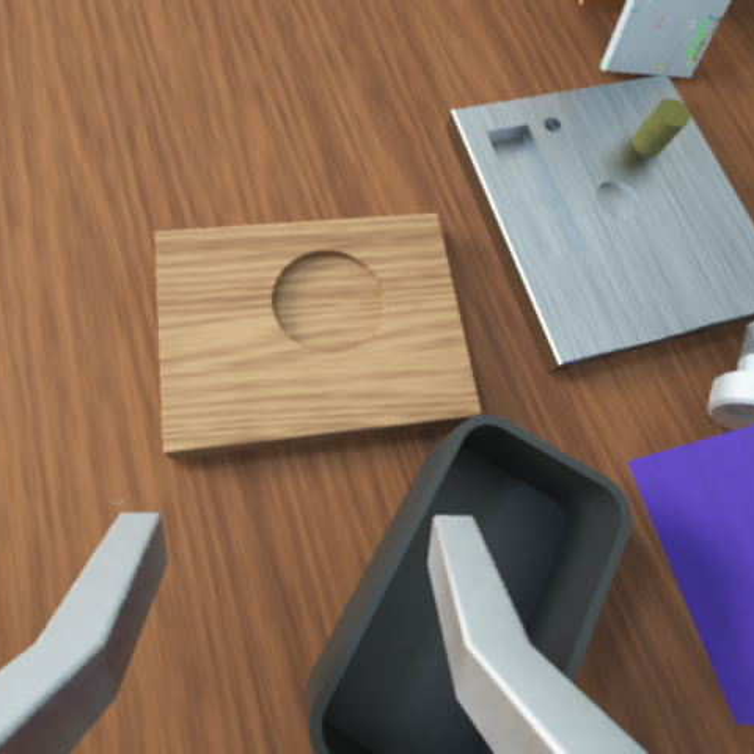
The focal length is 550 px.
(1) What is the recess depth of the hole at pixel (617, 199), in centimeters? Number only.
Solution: 0.4
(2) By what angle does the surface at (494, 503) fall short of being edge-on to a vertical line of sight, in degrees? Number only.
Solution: 90
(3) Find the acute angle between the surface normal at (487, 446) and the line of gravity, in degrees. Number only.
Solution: 90
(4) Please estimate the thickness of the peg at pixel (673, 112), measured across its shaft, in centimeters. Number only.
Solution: 1.6
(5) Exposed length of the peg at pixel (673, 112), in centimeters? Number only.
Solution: 2.0
